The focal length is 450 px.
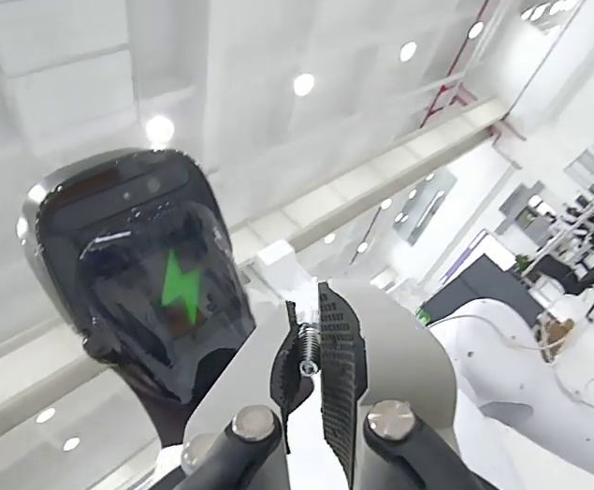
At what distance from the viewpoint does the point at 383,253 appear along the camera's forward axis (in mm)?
7429

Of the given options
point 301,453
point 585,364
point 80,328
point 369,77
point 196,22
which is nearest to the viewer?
point 301,453

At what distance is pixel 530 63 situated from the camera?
275.76 inches

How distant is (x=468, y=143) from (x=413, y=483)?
7.870 metres

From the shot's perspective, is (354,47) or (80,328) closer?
(80,328)

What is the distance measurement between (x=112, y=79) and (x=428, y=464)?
4.837 m

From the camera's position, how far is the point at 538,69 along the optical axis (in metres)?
6.976

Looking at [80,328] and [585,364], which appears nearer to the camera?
[80,328]

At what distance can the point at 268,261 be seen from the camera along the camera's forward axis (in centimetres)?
564.1

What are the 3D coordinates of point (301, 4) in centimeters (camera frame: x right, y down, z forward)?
(2.0, -236.2, 483.0)

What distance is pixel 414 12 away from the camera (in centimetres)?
585.3

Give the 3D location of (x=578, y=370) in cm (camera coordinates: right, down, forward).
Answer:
(233.4, 104.4, 343.6)

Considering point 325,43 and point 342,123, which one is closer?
point 325,43

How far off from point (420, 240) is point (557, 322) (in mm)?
3141

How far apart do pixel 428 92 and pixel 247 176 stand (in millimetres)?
3323

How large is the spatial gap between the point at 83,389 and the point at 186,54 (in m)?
3.939

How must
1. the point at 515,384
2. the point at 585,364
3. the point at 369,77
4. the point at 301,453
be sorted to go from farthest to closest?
the point at 369,77, the point at 585,364, the point at 515,384, the point at 301,453

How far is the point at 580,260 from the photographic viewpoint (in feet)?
13.184

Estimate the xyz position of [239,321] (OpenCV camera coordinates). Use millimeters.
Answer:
(-55, 69, 406)

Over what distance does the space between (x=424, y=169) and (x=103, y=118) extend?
175.71 inches

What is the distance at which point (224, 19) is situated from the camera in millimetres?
4486

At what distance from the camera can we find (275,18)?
15.656ft

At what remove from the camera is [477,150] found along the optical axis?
24.332ft
